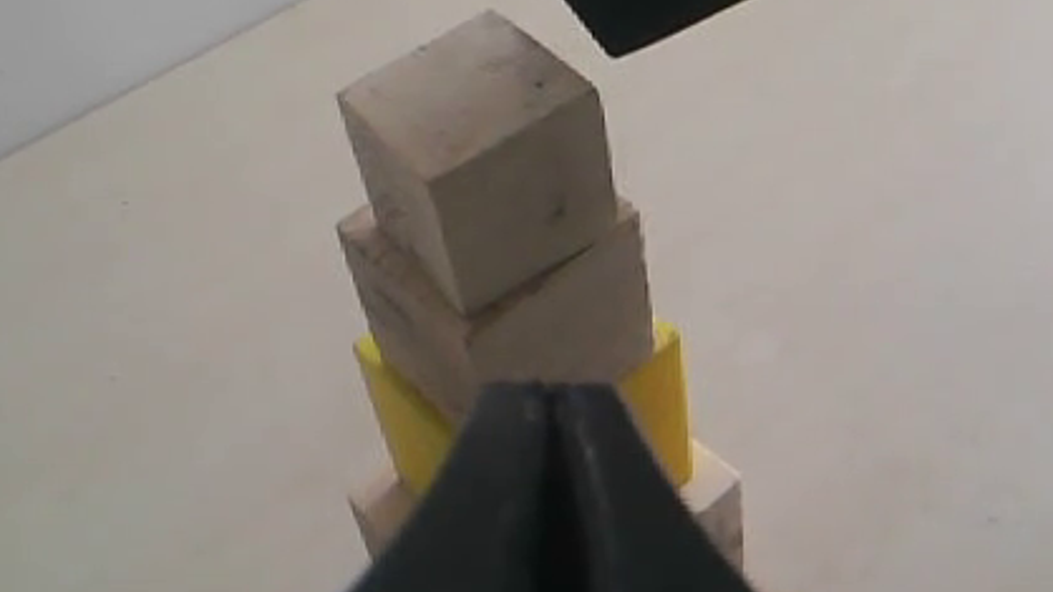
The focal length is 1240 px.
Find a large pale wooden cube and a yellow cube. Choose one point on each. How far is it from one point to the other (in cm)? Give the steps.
Large pale wooden cube: at (477, 137), depth ≈ 24.3 cm
Yellow cube: at (419, 434), depth ≈ 31.0 cm
Gap in the image plane ≈ 7.6 cm
Depth gap = 31.0 - 24.3 = 6.7 cm
Distance = √(gap in the image plane² + depth gap²) = √(7.6² + 6.7²) = 10.1 cm
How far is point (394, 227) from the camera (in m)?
0.27
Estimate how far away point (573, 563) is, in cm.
8.9
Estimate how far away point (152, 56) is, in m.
0.68
